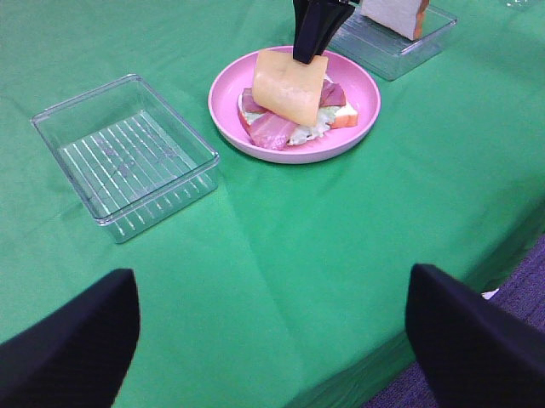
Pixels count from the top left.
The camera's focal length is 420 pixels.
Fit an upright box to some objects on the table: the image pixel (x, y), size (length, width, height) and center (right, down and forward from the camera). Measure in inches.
- clear plastic basket: [131, 159], [7.5, 5.2, 1.9], [-6.4, -2.3, 18.4] in

